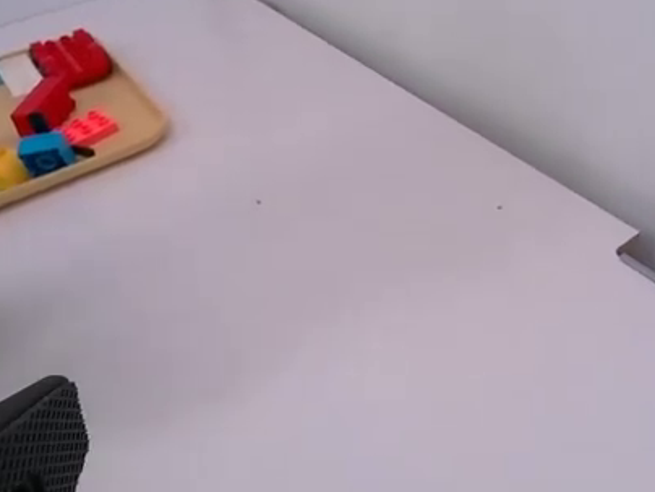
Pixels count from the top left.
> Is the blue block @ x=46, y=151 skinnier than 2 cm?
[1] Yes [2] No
2
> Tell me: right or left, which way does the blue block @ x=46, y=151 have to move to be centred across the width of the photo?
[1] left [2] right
2
